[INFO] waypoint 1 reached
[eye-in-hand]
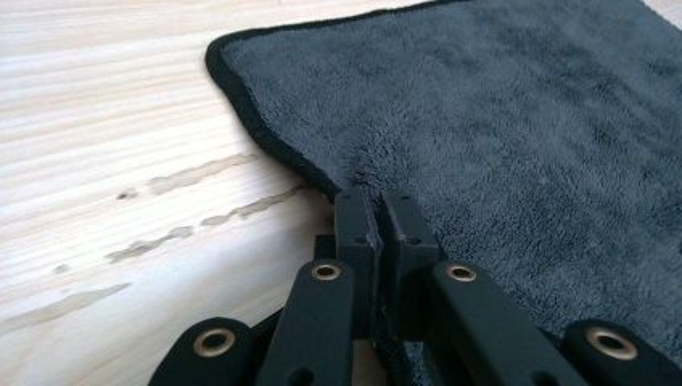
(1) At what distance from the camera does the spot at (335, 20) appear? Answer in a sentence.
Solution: From where the picture was taken, the spot at (335, 20) is about 22.2 centimetres away.
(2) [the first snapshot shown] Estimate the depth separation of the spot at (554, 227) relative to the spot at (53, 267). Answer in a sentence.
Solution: Depth-wise, the spot at (554, 227) exceeds the spot at (53, 267) by 4.6 centimetres.
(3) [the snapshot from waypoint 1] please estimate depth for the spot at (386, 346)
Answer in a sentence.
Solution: Relative to the camera, the spot at (386, 346) sits at a depth of 9.7 centimetres.
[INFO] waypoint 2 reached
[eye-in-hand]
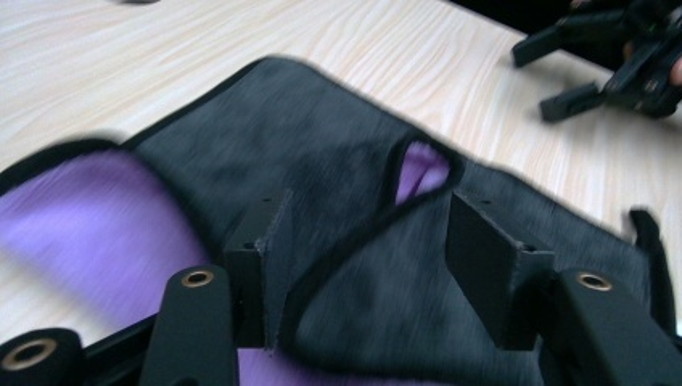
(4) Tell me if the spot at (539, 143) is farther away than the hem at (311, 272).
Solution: Yes
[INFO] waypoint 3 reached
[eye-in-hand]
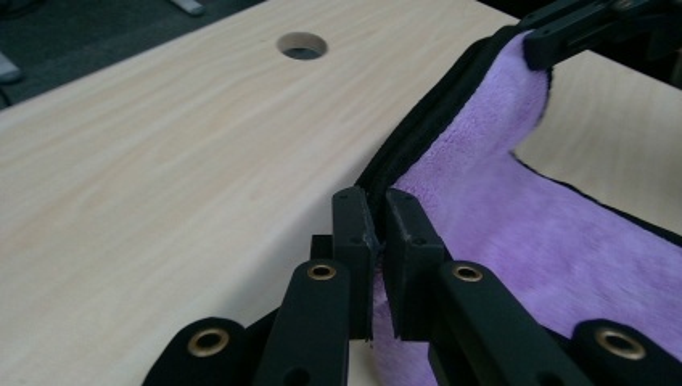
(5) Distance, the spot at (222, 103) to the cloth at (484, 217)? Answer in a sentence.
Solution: The cloth at (484, 217) lies at a distance from the spot at (222, 103) of about 21.7 centimetres.
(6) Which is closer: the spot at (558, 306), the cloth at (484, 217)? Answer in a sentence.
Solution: Checking the spot at (558, 306) against the cloth at (484, 217), the one with less depth is the spot at (558, 306).
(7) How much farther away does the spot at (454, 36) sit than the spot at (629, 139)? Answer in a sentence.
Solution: The depth of the spot at (454, 36) exceeds that of the spot at (629, 139) by 7.2 centimetres.
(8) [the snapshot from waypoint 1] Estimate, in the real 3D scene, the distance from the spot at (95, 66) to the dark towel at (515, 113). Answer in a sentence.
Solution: The spot at (95, 66) and the dark towel at (515, 113) sit about 22.6 centimetres from each other.
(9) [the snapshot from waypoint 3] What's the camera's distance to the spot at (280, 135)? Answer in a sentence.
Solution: Judging by eye, the spot at (280, 135) is 26.8 centimetres from the camera.
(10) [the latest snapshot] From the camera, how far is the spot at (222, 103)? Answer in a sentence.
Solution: In camera coordinates, the spot at (222, 103) has a depth of 28.2 centimetres.
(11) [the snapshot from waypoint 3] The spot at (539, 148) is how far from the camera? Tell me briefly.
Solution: The spot at (539, 148) sits 29.5 centimetres from the camera.
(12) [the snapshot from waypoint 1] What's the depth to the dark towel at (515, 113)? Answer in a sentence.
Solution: The camera sees the dark towel at (515, 113) at a depth of 20.2 centimetres.
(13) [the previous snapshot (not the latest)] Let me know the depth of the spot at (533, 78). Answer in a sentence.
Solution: Relative to the camera, the spot at (533, 78) sits at a depth of 33.7 centimetres.
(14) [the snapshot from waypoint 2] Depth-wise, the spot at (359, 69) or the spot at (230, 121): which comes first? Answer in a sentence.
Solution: Between the spot at (359, 69) and the spot at (230, 121), the one that comes first in depth is the spot at (230, 121).
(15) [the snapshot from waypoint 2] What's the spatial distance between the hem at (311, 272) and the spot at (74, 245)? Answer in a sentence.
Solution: The distance from the hem at (311, 272) to the spot at (74, 245) is 11.0 centimetres.
